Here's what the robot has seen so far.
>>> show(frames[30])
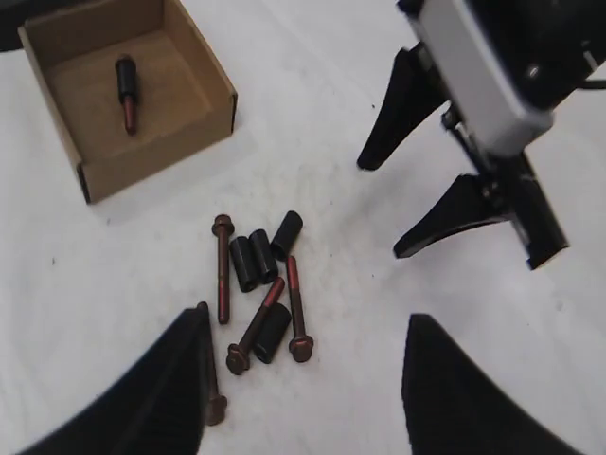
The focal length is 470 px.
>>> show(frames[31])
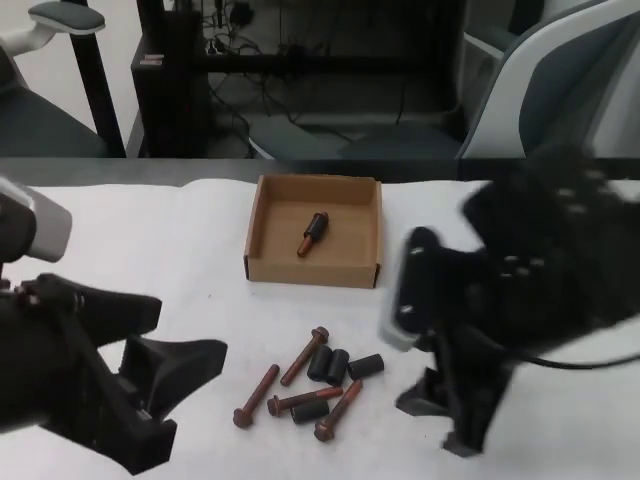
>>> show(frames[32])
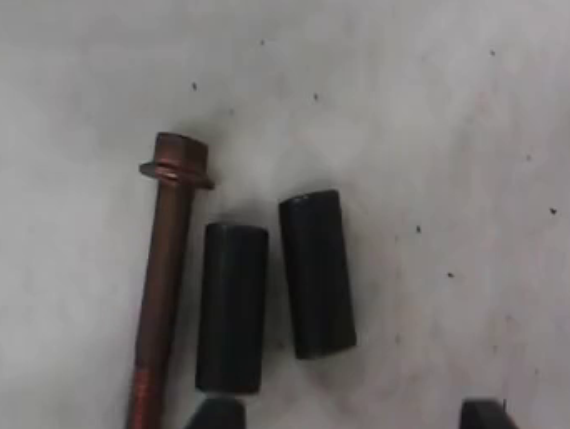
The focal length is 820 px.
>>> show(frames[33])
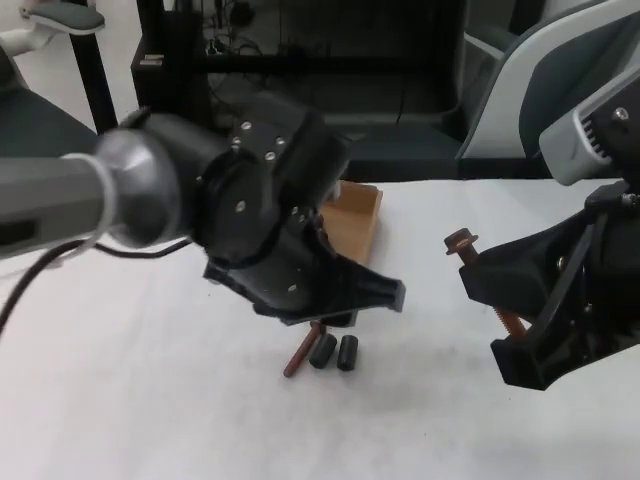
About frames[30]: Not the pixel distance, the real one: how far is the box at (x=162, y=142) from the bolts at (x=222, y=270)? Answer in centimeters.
About 9.9 cm

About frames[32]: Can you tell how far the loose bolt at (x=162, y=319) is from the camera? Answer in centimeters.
About 20.6 cm

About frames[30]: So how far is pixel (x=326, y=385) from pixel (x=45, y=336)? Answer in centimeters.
About 17.7 cm

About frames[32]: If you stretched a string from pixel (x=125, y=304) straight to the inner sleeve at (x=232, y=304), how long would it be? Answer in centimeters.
About 3.1 cm

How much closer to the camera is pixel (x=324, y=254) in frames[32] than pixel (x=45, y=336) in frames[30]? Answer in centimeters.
8.6 cm

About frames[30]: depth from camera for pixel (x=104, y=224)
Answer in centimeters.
About 33.4 cm

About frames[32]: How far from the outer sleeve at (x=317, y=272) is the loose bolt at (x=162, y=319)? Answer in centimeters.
About 4.0 cm

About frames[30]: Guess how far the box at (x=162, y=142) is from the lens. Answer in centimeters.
About 32.9 cm

